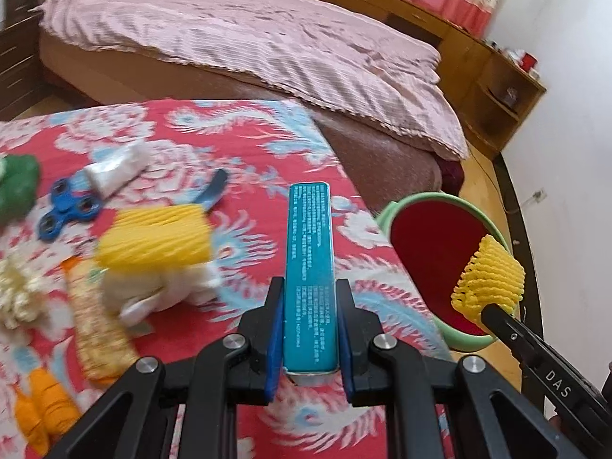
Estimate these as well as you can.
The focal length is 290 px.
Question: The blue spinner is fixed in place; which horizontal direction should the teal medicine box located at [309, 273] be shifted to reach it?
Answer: Left.

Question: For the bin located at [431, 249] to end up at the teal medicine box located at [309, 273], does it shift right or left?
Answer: Left.

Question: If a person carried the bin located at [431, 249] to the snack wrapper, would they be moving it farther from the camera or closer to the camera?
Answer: Closer.

